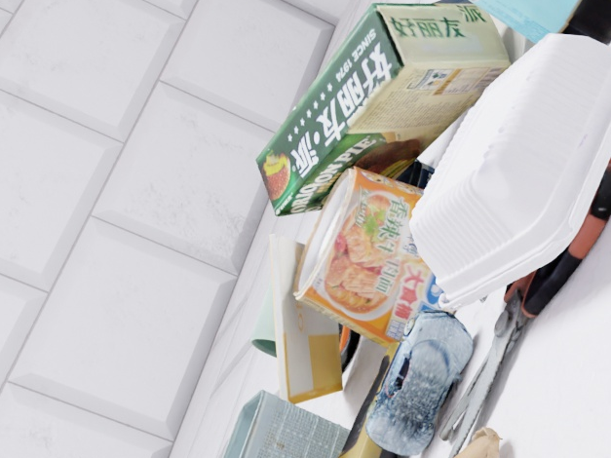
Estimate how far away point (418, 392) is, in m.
0.60
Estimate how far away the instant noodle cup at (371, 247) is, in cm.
74.9
